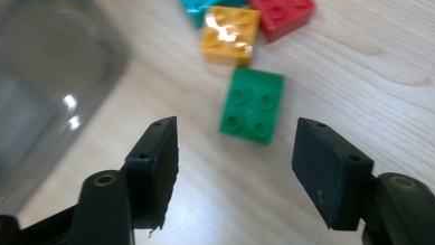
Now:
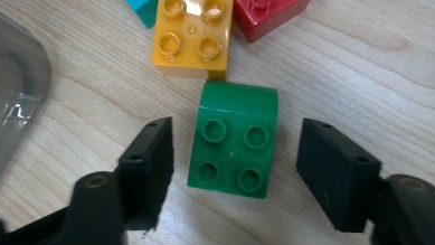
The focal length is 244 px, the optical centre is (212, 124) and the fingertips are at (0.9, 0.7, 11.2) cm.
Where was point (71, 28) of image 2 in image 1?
[144, 26]
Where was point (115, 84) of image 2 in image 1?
[172, 65]
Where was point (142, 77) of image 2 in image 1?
[191, 62]
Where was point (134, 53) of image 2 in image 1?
[187, 45]
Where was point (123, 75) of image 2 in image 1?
[178, 60]
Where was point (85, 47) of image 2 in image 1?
[153, 39]
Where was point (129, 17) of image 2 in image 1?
[185, 21]
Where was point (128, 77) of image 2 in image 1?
[181, 61]
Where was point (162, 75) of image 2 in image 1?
[206, 61]
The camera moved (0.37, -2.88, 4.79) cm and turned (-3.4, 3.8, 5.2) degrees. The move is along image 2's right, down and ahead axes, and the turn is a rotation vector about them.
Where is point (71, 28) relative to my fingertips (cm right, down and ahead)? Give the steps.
In image 1: (144, 26)
Lens distortion: small
With the camera's turn undone = (144, 26) rotated by (3.4, -3.8, -5.2) degrees = (114, 14)
Disparity in x = 114 - 71 = 43 px
Pixels from centre = 114 - 212 = -98 px
Depth = (focal length * move right - pixels from centre * move ahead) / disparity = (244 * 0.37 - (-98) * 4.79) / 43 = (90.28 - (-469.42)) / 43 = 559.7 / 43 = 13.0 cm
Right of the camera = (x - centre x) * depth / focal length = (71 - 212) * 13.0 / 244 = -7.5 cm
Down from the camera = (y - centre y) * depth / focal length = (28 - 124) * 13.0 / 244 = -5.1 cm
From the fingertips = (right, down, depth) - fingertips = (-7.5, -5.1, 13.0) - (0.9, 0.7, 11.2) = (-8.4, -5.8, 1.8) cm
If I closed now, would that point be between the fingertips? no
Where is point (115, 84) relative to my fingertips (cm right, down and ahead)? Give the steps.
In image 1: (172, 65)
Lens distortion: small
With the camera's turn undone = (172, 65) rotated by (3.4, -3.8, -5.2) degrees = (148, 53)
Disparity in x = 148 - 115 = 33 px
Pixels from centre = 148 - 212 = -64 px
Depth = (focal length * move right - pixels from centre * move ahead) / disparity = (244 * 0.37 - (-64) * 4.79) / 33 = (90.28 - (-306.56)) / 33 = 396.84 / 33 = 12.0 cm
Right of the camera = (x - centre x) * depth / focal length = (115 - 212) * 12.0 / 244 = -4.8 cm
Down from the camera = (y - centre y) * depth / focal length = (84 - 124) * 12.0 / 244 = -2.0 cm
From the fingertips = (right, down, depth) - fingertips = (-4.8, -2.0, 12.0) - (0.9, 0.7, 11.2) = (-5.7, -2.7, 0.8) cm
If I closed now, would that point be between the fingertips? no
